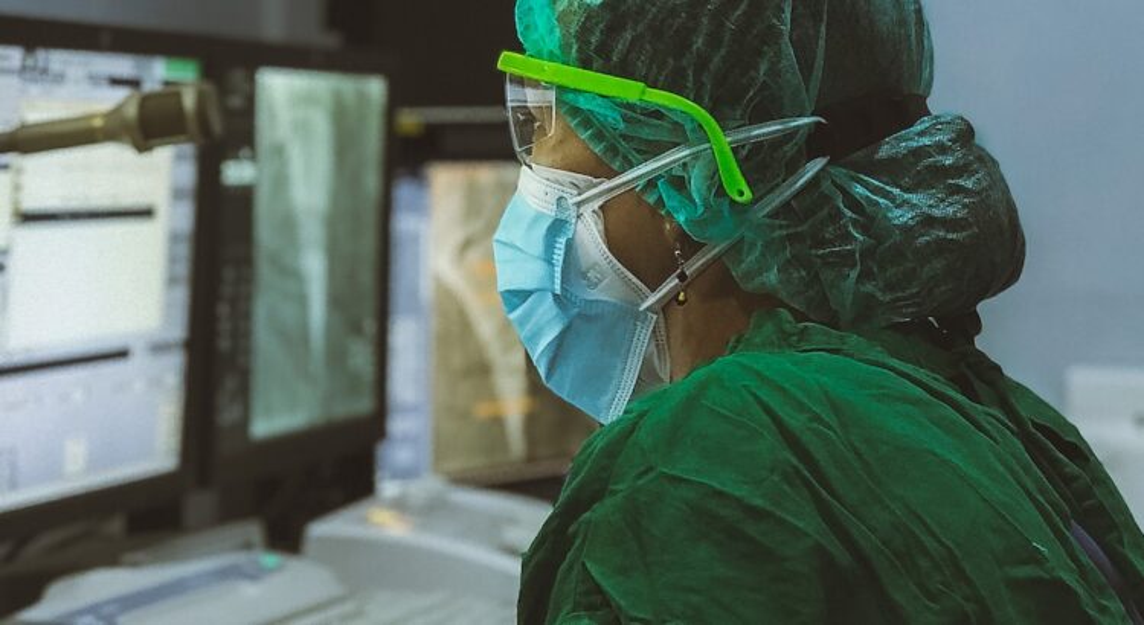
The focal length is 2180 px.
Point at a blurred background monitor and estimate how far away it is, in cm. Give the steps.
Pixel: (298, 273)
Opposite edges: (298, 506), (307, 54)
Apparent span = √((307 − 298)² + (506 − 54)²) = 452 px
Actual span ≈ 35.2 cm
Distance = focal length × actual span ÷ apparent span = 2180 × 35.2 ÷ 452 = 169.8 cm
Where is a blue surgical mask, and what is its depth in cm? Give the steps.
Pixel: (594, 285)
Opposite edges: (539, 371), (783, 121)
Apparent span = √((783 − 539)² + (371 − 121)²) = 349 px
Actual span ≈ 19.8 cm
Distance = focal length × actual span ÷ apparent span = 2180 × 19.8 ÷ 349 = 123.7 cm
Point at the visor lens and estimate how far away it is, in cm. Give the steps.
Pixel: (530, 113)
Opposite edges: (527, 78), (530, 165)
Apparent span = √((530 − 527)² + (165 − 78)²) = 87 px
Actual span ≈ 4.9 cm
Distance = focal length × actual span ÷ apparent span = 2180 × 4.9 ÷ 87 = 122.8 cm
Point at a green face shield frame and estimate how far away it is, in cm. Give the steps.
Pixel: (635, 95)
Opposite edges: (504, 52), (754, 195)
Apparent span = √((754 − 504)² + (195 − 52)²) = 288 px
Actual span ≈ 15.3 cm
Distance = focal length × actual span ÷ apparent span = 2180 × 15.3 ÷ 288 = 115.8 cm
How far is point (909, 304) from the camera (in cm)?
115.9
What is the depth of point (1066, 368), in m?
1.599
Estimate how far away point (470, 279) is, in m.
1.855
